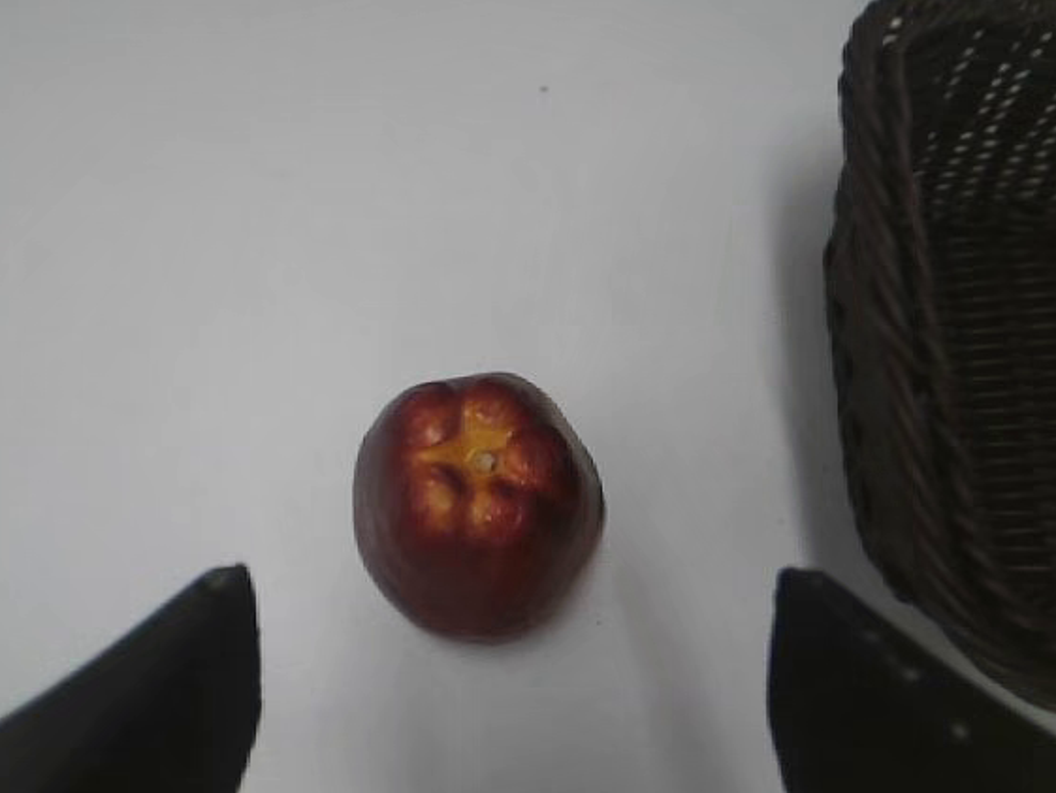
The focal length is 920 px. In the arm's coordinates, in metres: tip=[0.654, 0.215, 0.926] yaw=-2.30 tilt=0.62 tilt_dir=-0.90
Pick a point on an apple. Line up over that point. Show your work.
Apple: pixel (477, 509)
Spot straight below the gripper: (431, 619)
Offset right in the image: about 0.006 m
Offset up in the image: about 0.027 m
Image right, in the arm's axes = (cos(yaw), sin(yaw)) = (cos(-2.30), sin(-2.30)) = (-0.666, -0.746)
Image up, in the arm's axes = (-sin(yaw), cos(yaw)) = (0.746, -0.666)
Move = offset right * image right + offset up * image up = 0.006 * (-0.666, -0.746) + 0.027 * (0.746, -0.666) = (0.016, -0.022) m
Target = tip + move = (0.654, 0.215) + (0.016, -0.022) = (0.670, 0.193) m
Distance to move = sqrt(0.016^2 + (-0.022)^2) = 0.027 m
Lined up before moving (within 0.02 m)? 0.027 >= 0.02, so no
